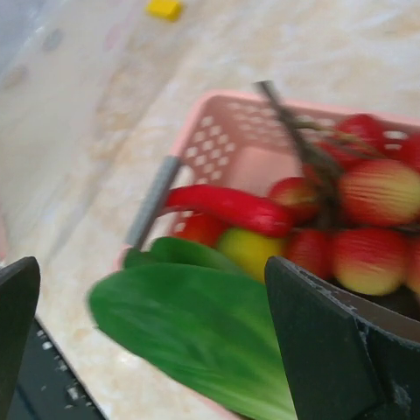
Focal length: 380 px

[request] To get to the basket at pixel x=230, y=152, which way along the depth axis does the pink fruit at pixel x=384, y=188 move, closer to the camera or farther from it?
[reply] farther
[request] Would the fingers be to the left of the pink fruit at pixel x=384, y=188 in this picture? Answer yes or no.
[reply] Yes.
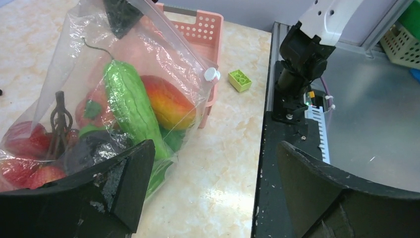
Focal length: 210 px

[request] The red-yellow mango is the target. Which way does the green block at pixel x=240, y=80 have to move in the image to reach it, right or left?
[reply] left
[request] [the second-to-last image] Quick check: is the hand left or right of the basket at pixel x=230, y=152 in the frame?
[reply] left
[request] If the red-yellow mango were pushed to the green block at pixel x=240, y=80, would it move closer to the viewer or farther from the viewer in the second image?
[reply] farther
